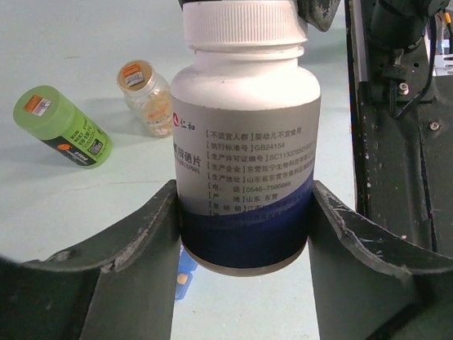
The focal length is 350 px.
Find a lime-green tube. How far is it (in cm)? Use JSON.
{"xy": [47, 115], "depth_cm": 33.6}
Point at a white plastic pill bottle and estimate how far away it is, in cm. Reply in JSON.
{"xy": [244, 92], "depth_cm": 9.8}
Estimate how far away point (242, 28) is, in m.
0.094
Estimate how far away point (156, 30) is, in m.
0.508
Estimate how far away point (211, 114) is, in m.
0.099
